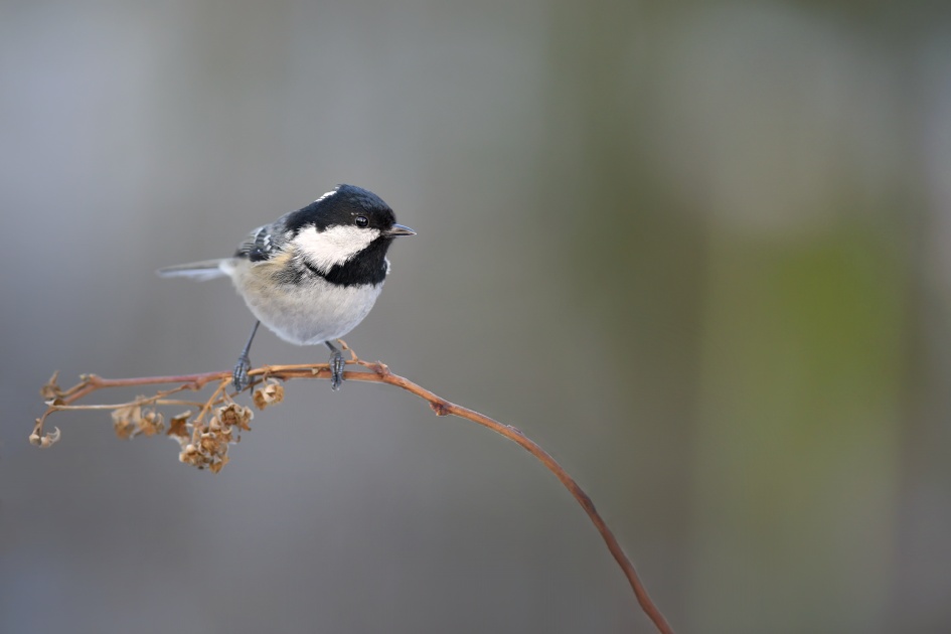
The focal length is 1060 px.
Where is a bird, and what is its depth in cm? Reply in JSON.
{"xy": [310, 271], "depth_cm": 39.8}
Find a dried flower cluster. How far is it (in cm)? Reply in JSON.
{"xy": [210, 436], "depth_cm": 29.4}
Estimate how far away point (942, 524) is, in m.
0.481
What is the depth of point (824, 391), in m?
0.574
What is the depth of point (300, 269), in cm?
40.2
